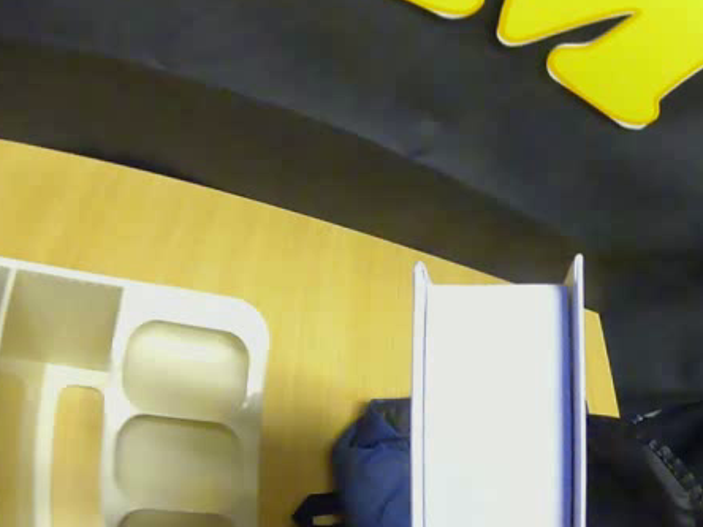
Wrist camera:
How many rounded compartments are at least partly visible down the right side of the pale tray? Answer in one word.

Three

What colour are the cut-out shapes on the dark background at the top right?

Yellow

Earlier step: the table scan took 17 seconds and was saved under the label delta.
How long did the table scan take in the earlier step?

17 seconds

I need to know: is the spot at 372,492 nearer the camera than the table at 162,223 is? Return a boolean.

True

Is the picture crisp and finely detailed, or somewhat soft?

Somewhat soft

